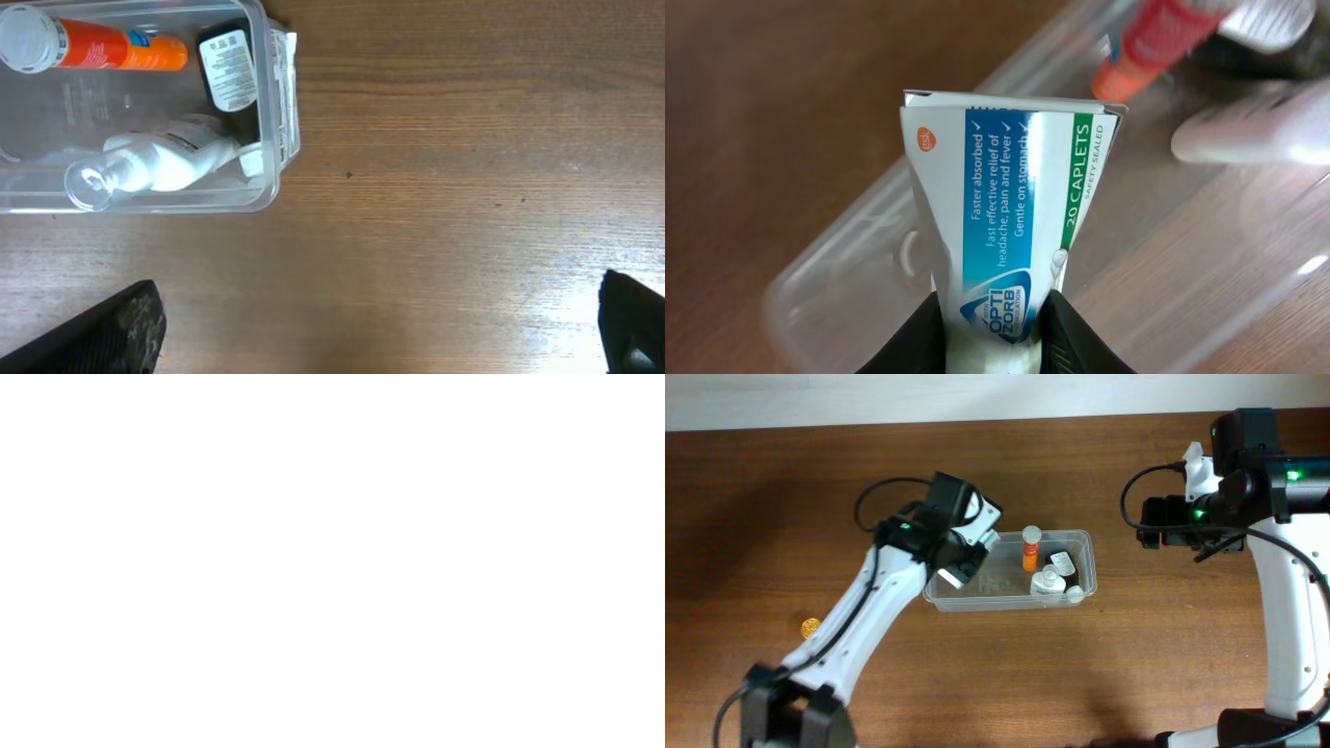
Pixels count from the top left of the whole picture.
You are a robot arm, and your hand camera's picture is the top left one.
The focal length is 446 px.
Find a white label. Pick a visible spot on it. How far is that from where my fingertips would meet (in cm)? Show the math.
Where the fingertips would meet: at (361, 305), depth: about 9.5 cm
White label: at (226, 70), depth: about 31.4 cm
Ahead = object depth - fingertip depth = 31.4 - 9.5 = 21.9 cm
Right of the fingertips: about -9.6 cm
Down from the fingertips: about -8.6 cm
Straight-line distance = sqrt(ahead^2 + right^2 + down^2) = sqrt(21.9^2 + (-9.6)^2 + (-8.6)^2) = 25.4 cm
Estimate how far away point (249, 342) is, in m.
0.40
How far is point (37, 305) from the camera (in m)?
0.43
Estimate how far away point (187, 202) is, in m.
0.29
